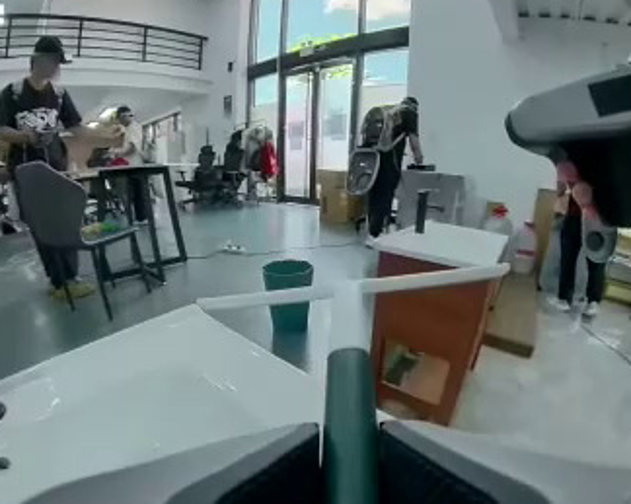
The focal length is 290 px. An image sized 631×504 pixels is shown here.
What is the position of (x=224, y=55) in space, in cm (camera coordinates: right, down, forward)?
(-178.1, -380.8, 512.5)

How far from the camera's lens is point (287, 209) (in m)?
4.699

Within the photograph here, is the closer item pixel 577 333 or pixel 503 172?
pixel 577 333

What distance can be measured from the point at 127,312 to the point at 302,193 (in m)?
3.949

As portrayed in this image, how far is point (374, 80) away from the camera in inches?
150.89

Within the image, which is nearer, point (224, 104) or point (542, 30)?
point (542, 30)

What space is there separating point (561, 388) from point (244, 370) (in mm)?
1747

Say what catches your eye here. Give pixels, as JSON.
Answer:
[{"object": "basin", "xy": [39, 419]}, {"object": "blade", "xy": [349, 298]}]

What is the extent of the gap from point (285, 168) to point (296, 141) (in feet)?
1.751

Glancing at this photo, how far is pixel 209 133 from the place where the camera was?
18.984 feet

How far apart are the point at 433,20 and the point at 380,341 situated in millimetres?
3754

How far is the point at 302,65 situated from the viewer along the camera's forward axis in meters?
4.408

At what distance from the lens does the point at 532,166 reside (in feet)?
8.534

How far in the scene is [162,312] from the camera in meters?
1.427

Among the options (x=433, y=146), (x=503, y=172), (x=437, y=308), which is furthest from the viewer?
(x=433, y=146)

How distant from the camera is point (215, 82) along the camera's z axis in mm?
5436

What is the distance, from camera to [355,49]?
380.2 cm

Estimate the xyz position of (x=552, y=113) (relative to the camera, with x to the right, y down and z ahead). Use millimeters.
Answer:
(122, -76, 121)
